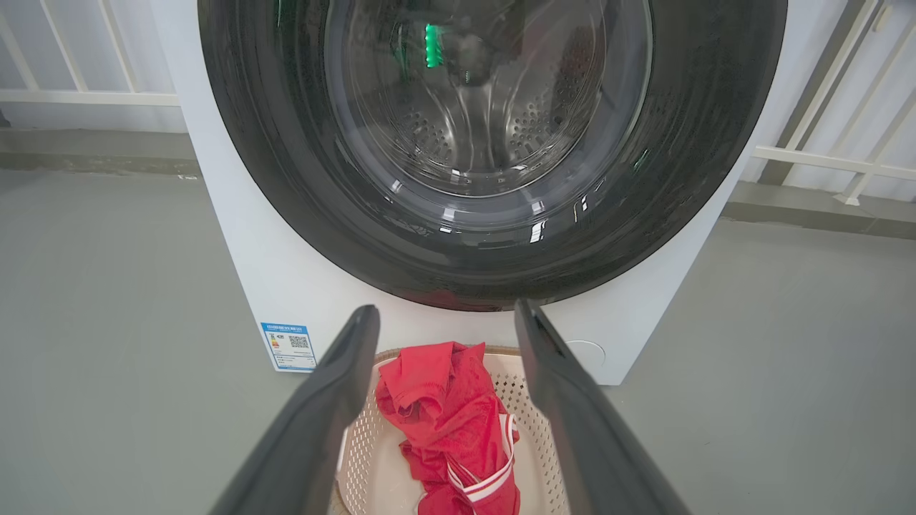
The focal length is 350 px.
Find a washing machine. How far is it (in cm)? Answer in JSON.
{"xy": [472, 154], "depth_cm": 36.5}
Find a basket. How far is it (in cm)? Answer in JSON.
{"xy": [380, 491], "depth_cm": 42.9}
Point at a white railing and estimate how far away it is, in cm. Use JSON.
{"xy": [81, 95], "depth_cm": 96.1}
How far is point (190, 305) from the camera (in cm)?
65.2
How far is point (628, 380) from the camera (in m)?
0.589
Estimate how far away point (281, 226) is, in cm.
38.0
